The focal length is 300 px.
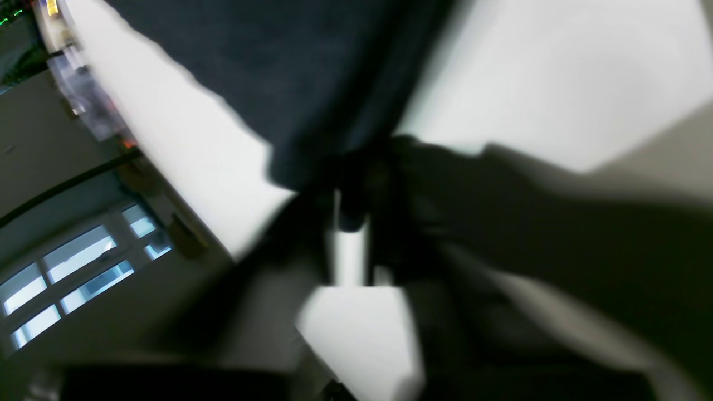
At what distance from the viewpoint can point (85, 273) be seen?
246.8 cm

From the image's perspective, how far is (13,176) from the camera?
2.206 meters

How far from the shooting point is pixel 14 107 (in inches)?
85.62

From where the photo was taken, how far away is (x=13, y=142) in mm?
2188

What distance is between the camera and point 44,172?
2319mm

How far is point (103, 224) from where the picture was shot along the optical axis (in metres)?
2.574
